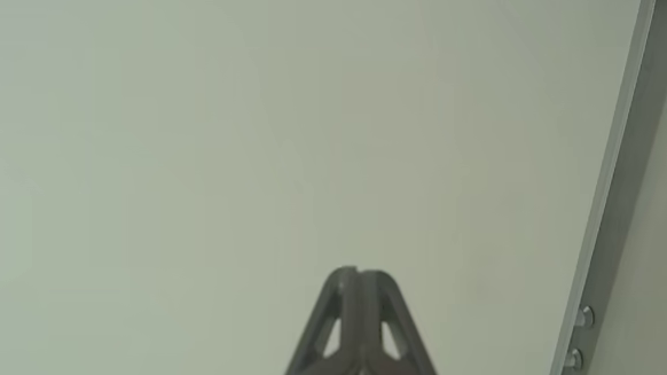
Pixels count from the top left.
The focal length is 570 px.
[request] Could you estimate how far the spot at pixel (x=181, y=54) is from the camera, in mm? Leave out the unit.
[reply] 611
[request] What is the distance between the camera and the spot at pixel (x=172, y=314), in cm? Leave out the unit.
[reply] 73.2
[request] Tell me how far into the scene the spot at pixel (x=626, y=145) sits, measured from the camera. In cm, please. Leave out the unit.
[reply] 72.4
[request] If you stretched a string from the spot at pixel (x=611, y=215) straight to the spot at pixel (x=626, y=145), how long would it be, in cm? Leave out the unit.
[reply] 9.5
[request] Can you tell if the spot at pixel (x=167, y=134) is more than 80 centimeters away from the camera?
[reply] no
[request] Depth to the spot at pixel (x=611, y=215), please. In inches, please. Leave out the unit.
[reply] 29.4
